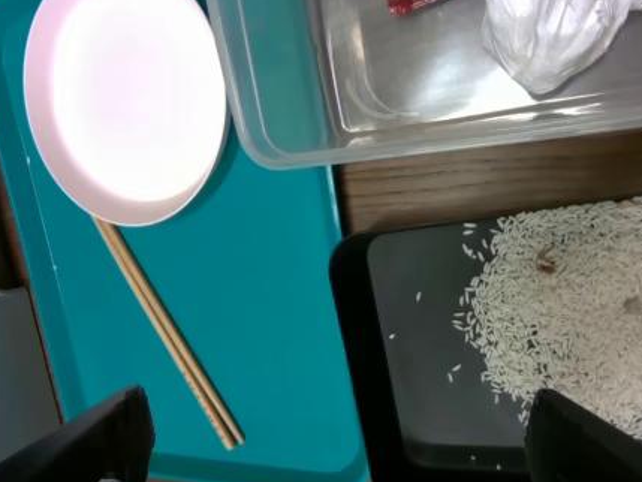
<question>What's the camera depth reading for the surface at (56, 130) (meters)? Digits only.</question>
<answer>0.387</answer>
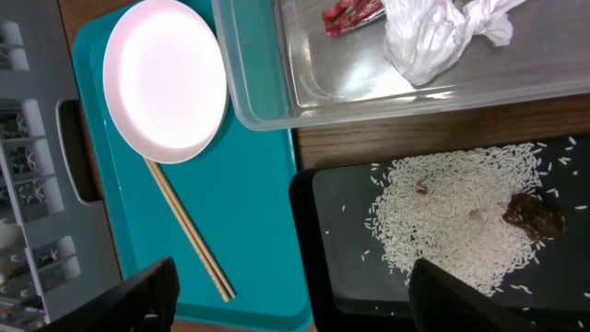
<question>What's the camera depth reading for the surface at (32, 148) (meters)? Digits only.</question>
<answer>0.384</answer>
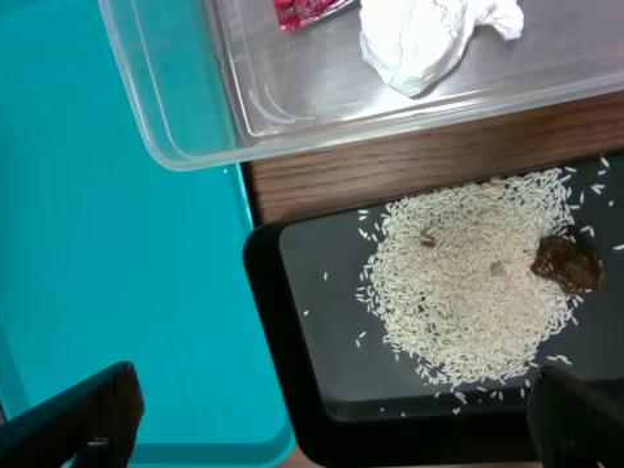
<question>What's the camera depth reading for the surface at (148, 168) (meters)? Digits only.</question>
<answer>0.334</answer>
